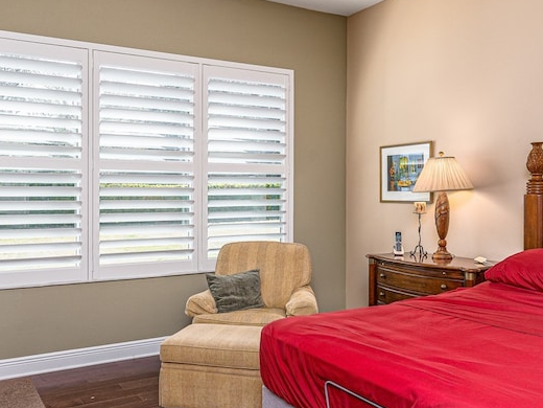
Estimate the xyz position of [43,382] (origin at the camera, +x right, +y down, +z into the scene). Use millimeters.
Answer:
(-1601, 1250, 3577)

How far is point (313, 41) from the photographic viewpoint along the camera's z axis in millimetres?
5052

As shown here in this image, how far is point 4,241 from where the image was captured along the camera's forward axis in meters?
3.60

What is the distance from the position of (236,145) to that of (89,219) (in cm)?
142

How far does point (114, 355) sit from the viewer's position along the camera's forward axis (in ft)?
13.3

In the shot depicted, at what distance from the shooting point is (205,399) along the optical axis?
10.00 ft

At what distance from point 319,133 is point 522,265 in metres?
2.47

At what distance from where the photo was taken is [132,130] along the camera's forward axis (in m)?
4.09

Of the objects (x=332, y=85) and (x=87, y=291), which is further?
(x=332, y=85)

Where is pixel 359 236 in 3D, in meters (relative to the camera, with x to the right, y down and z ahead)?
(0.85, 0.32, 5.10)

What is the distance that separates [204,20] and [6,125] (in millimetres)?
1848

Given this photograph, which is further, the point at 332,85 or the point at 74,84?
the point at 332,85

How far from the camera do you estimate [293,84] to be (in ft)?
16.1

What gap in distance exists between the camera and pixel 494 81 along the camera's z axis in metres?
3.88

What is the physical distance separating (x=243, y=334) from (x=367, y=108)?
275 centimetres

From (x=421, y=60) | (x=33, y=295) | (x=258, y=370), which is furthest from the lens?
(x=421, y=60)

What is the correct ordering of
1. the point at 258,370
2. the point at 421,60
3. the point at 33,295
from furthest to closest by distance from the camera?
the point at 421,60
the point at 33,295
the point at 258,370

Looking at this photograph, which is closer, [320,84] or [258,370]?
[258,370]

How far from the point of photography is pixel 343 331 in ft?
7.41

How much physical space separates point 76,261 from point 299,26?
2.94 m

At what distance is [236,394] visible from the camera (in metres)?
3.00

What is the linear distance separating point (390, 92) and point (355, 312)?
2729mm

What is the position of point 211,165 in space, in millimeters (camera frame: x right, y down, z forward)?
(-516, -326, 4450)
